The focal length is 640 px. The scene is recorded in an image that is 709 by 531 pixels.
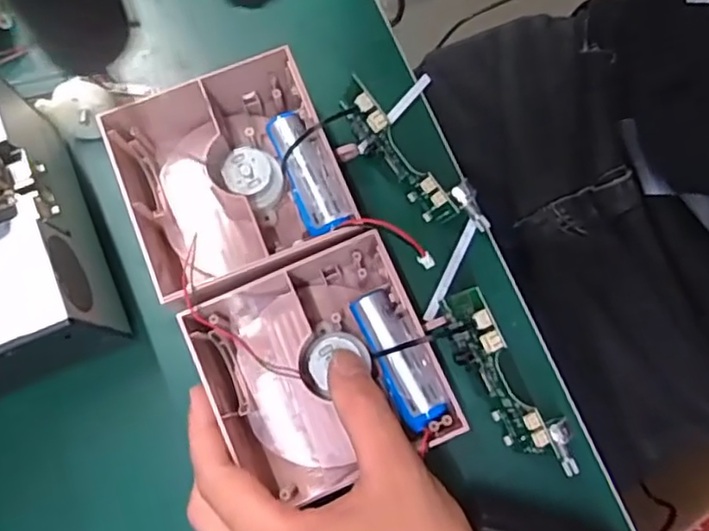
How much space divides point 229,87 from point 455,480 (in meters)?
0.236

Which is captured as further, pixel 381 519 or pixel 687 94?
pixel 687 94

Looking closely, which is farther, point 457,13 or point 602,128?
point 457,13

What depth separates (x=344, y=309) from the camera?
0.329 metres

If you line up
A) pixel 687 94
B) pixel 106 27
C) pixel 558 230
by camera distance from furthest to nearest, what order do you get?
pixel 558 230
pixel 687 94
pixel 106 27

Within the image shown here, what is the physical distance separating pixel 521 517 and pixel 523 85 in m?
0.334

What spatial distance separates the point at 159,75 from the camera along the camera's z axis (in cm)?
37.3

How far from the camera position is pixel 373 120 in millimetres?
314

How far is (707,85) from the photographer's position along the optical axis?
30.5 cm

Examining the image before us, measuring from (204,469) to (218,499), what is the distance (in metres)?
0.014

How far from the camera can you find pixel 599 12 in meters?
0.489

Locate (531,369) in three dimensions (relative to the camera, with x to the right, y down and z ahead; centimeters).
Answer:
(9.3, 5.4, 33.7)

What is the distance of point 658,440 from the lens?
47.8 centimetres

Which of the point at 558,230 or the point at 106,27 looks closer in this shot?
the point at 106,27

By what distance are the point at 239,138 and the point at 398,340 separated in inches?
5.69

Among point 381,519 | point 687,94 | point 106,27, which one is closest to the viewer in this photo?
point 106,27

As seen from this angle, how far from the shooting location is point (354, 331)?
1.066 feet

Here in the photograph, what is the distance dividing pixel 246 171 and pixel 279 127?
0.032m

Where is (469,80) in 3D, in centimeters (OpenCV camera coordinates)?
(9.0, -14.4, 50.1)

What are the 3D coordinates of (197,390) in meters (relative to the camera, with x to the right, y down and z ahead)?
(-0.072, 0.057, 0.294)

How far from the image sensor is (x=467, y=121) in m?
0.507

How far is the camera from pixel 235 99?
34.7cm

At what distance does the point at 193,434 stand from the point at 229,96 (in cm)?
17.8
